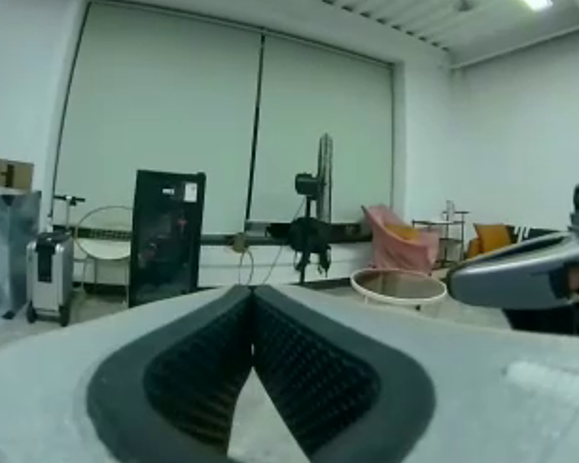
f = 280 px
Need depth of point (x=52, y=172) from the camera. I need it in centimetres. 180.7 cm.
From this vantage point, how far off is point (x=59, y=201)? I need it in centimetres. 188.9 cm.
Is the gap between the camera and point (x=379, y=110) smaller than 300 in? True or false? True.
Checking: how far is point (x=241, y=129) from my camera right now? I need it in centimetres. 251.7 cm.
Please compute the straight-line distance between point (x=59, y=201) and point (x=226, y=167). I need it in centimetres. 147.9 cm.
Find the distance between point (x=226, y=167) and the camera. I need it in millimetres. 2543 mm.
